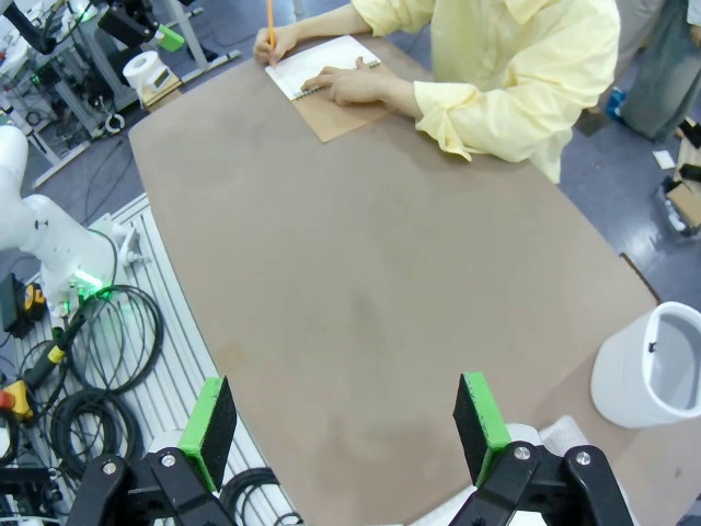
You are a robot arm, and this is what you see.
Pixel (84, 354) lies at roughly 27.3 inches from the camera.
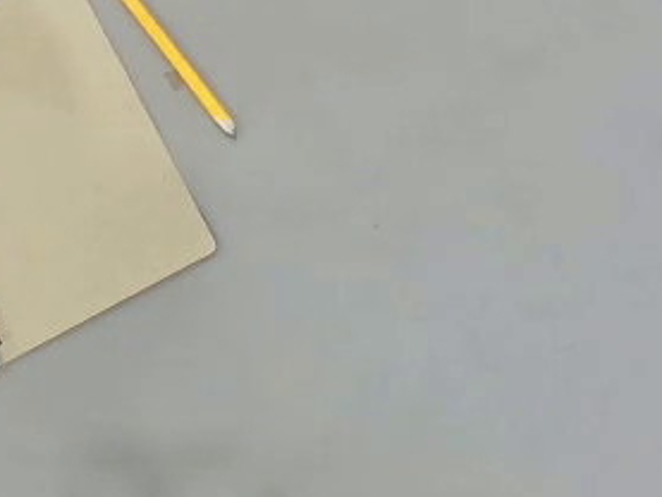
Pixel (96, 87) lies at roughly 19.0 inches from the camera.
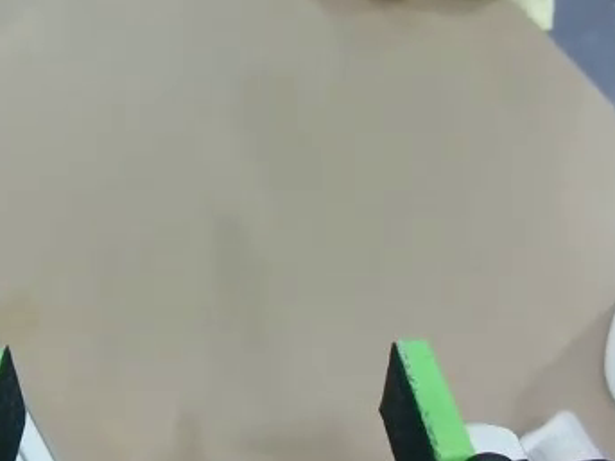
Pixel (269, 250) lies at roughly 21.1 inches from the camera.
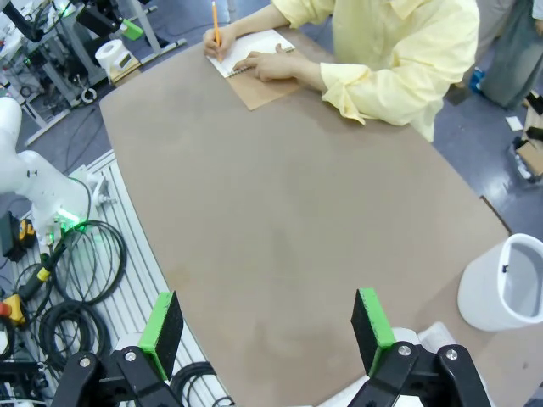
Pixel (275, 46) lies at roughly 29.8 inches from the camera.
